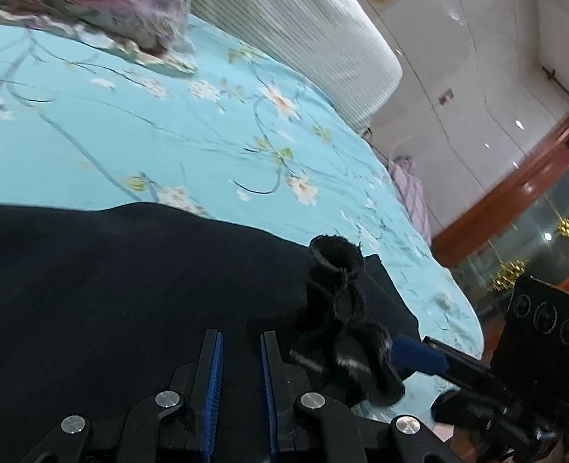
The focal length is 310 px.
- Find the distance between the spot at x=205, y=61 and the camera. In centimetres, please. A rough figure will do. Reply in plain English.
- 45 centimetres.
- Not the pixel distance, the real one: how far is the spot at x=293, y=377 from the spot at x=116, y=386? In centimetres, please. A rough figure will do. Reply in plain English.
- I get 8 centimetres.
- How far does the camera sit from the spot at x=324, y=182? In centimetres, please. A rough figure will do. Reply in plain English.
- It's roughly 48 centimetres from the lens.
